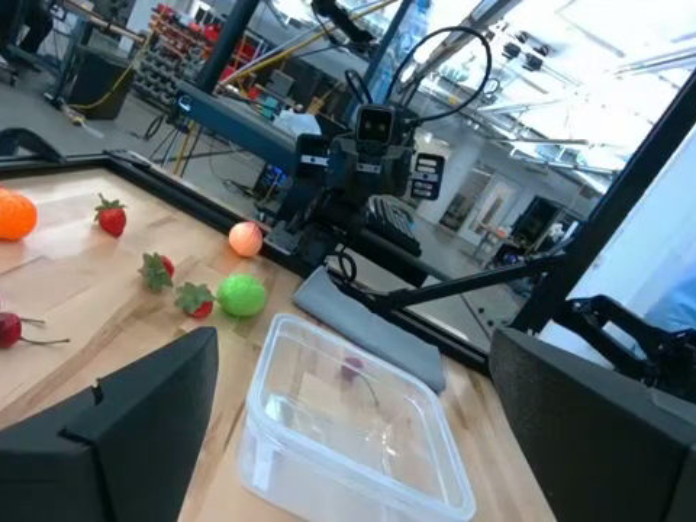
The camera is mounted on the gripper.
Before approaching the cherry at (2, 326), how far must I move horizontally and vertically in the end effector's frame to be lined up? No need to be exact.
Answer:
Aligning the claw with the cherry at (2, 326) in the gripper's frame takes 8 in to the left and 3 in down.
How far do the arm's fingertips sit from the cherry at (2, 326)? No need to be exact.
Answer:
Measured at the fingertips, my distance to the cherry at (2, 326) is 10 in.
